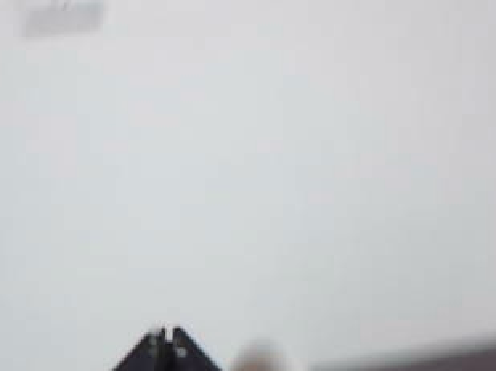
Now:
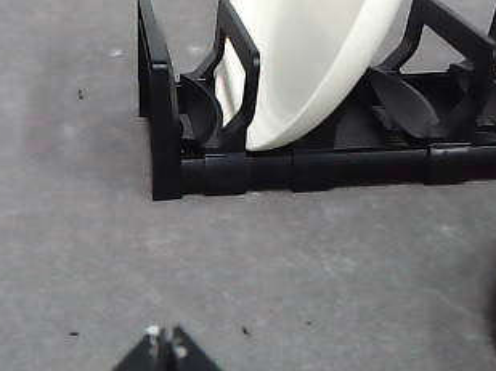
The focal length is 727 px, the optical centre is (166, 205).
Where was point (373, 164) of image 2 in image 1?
out of view
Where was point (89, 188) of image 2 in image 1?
out of view
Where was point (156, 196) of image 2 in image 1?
out of view
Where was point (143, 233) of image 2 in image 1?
out of view
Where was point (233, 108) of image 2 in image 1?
out of view
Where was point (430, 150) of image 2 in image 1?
out of view
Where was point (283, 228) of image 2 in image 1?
out of view
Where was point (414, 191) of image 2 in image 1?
out of view
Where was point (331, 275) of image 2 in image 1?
out of view
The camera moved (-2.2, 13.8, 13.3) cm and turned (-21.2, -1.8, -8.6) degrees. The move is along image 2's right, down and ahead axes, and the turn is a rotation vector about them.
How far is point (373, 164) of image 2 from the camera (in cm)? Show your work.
Match in image 1: out of view, so can't triangulate
Depth by eye ≈ 40.8 cm
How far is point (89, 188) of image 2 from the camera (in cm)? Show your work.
Match in image 1: out of view, so can't triangulate
Depth by eye ≈ 40.8 cm
